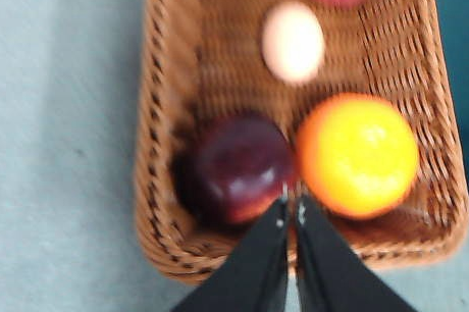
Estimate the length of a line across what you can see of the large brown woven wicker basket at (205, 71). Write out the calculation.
Physical size ≈ 19.8 cm
Edges: (142, 71), (441, 49)
Apparent size = √((441 - 142)² + (71 - 49)²) = 300 px
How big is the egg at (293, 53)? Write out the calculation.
Physical size ≈ 5.8 cm
Edges: (293, 1), (293, 83)
Apparent size = 83 - 1 = 82 px
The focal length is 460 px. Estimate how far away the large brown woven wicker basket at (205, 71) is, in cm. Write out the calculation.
Distance = focal length × physical size / apparent size = 460 × 19.8 / 300 = 30.4 cm
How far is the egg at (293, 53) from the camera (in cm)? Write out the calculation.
Distance = focal length × physical size / apparent size = 460 × 5.8 / 82 = 32.5 cm
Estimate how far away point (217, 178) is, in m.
0.248
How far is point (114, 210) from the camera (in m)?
0.290
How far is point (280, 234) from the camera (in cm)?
10.3
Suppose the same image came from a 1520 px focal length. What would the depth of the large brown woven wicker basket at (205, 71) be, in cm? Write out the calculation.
Distance = focal length × physical size / apparent size = 1520 × 19.8 / 300 = 100.3 cm
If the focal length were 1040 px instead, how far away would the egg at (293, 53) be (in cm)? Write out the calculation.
Distance = focal length × physical size / apparent size = 1040 × 5.8 / 82 = 73.6 cm
